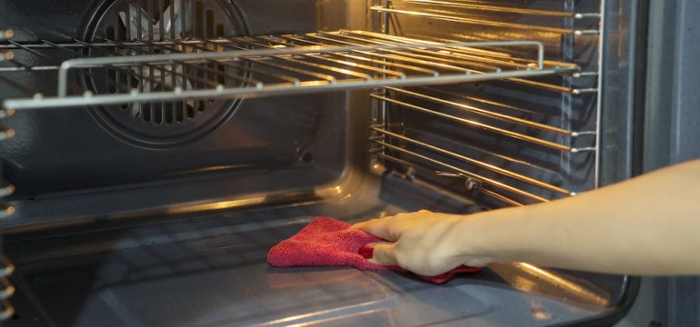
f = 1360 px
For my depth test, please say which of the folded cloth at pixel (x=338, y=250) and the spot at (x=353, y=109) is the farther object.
the spot at (x=353, y=109)
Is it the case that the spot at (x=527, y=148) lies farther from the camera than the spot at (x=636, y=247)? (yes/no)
yes
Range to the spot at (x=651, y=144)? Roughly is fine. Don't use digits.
one hundred fourteen centimetres
